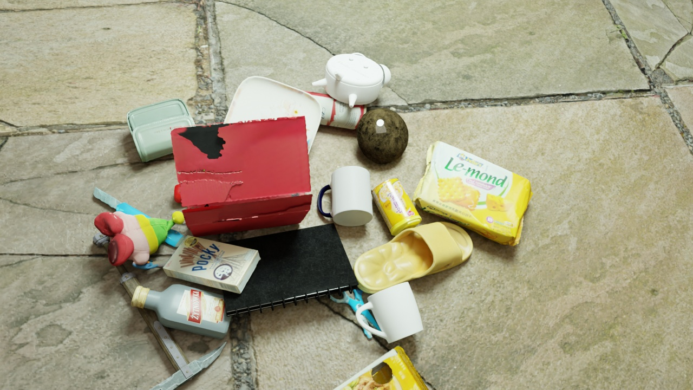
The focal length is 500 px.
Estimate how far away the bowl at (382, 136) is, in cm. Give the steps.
Edges: (382, 108), (382, 164)
True size ≈ 11.9 cm
Apparent size = 164 − 108 = 56 px
Distance = focal length × true size / apparent size = 500 × 11.9 / 56 = 106.2 cm
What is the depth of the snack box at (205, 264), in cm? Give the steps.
Edges: (173, 254), (252, 273)
True size ≈ 14.5 cm
Apparent size = √((252 − 173)² + (273 − 254)²) = 81 px
Distance = focal length × true size / apparent size = 500 × 14.5 / 81 = 89.5 cm
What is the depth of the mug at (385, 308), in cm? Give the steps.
Edges: (359, 324), (416, 302)
True size ≈ 11.0 cm
Apparent size = √((416 − 359)² + (324 − 302)²) = 61 px
Distance = focal length × true size / apparent size = 500 × 11.0 / 61 = 90.2 cm
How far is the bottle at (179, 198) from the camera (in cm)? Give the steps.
Edges: (173, 194), (227, 195)
True size ≈ 10.5 cm
Apparent size = √((227 − 173)² + (195 − 194)²) = 54 px
Distance = focal length × true size / apparent size = 500 × 10.5 / 54 = 97.2 cm
